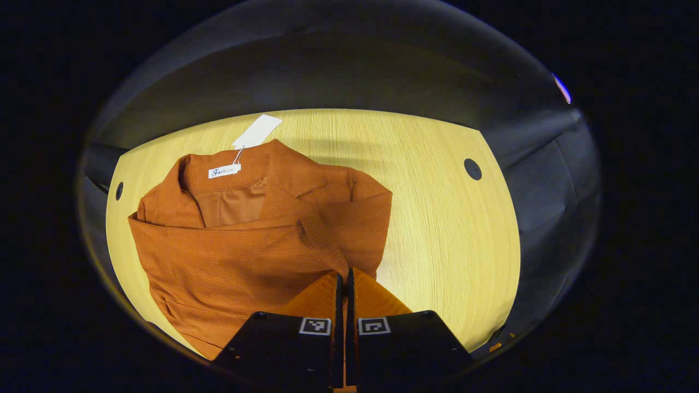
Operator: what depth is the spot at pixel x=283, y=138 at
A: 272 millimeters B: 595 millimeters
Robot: A: 272 millimeters
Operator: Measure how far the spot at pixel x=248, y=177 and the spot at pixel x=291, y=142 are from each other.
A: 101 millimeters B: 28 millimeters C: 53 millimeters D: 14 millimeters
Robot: A: 101 millimeters
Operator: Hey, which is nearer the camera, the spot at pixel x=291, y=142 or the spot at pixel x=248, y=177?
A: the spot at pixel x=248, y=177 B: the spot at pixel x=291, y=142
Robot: A: the spot at pixel x=248, y=177
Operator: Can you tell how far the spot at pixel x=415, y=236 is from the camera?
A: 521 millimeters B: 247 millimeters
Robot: B: 247 millimeters
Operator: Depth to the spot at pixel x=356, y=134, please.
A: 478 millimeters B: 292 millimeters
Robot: B: 292 millimeters
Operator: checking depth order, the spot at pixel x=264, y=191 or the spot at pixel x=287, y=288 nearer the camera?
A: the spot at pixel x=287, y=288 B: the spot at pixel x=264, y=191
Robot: A: the spot at pixel x=287, y=288
